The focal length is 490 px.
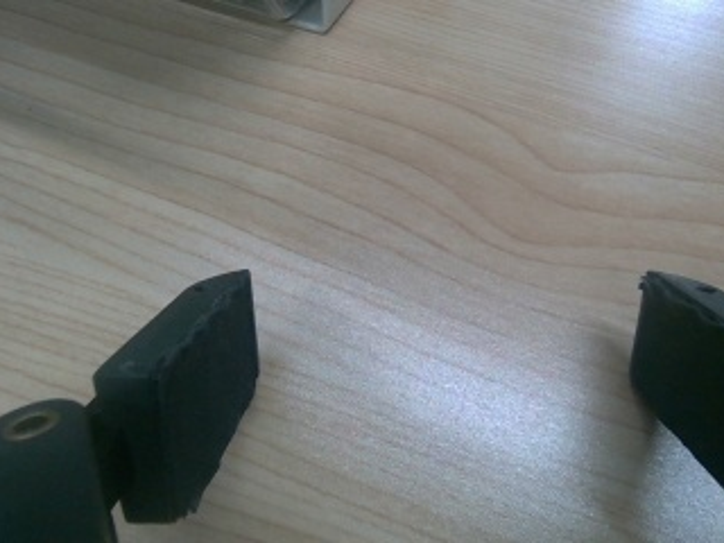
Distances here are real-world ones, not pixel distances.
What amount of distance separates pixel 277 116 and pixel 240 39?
0.123 ft

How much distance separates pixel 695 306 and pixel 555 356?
0.036 meters

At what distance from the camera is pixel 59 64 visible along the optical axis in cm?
16.0

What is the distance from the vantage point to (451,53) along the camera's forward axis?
0.151 meters

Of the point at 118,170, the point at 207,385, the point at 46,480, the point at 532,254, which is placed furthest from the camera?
the point at 118,170

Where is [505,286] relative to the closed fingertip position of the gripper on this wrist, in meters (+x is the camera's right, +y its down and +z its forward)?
(0.016, -0.003, 0.002)

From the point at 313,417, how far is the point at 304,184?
6.0 cm

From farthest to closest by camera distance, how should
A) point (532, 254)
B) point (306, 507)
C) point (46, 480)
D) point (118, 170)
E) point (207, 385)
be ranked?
point (118, 170) > point (532, 254) > point (306, 507) > point (207, 385) > point (46, 480)

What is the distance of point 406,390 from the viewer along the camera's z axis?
0.104m

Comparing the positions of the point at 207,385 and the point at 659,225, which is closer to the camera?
the point at 207,385

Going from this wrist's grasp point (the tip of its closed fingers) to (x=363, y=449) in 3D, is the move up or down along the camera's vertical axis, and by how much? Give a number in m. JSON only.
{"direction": "down", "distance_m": 0.029}

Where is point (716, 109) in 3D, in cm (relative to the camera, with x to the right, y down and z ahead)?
(10.3, -4.7, 13.4)

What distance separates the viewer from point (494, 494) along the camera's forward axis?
9.3cm

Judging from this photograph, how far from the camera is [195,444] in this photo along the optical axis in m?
0.071

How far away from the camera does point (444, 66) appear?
0.486ft

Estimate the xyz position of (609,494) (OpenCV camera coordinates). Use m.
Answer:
(0.048, 0.043, 0.091)

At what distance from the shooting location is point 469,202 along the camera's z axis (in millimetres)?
124

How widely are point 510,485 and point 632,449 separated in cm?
2.6

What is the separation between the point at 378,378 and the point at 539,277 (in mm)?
45

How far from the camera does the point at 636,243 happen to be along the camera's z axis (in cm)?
11.6

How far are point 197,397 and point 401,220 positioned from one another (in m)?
0.069

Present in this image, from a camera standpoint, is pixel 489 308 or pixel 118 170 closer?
pixel 489 308

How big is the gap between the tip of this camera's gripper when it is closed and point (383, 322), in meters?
0.014

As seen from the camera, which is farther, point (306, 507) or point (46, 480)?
point (306, 507)

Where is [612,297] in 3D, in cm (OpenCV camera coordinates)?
(5.8, 0.6, 11.0)

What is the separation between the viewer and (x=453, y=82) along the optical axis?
5.70 inches

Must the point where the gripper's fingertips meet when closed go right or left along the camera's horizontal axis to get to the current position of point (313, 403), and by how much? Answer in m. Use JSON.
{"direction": "left", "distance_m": 0.028}
